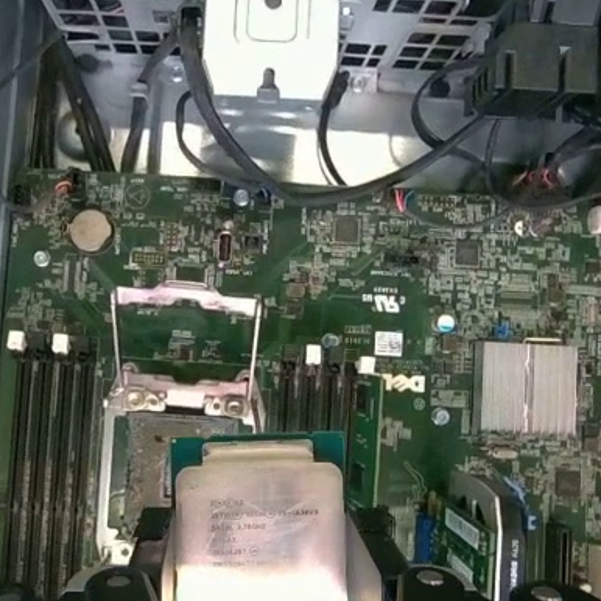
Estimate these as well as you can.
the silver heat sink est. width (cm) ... 4.7
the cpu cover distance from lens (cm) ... 25.6
